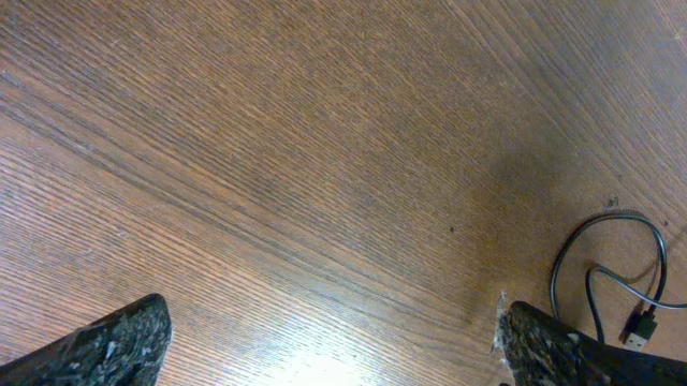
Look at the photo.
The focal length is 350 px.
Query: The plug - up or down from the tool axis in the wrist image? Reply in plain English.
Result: Needs to go down.
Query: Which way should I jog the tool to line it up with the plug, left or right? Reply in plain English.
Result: Pretty sure it's right.
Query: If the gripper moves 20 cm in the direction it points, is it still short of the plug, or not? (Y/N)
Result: N
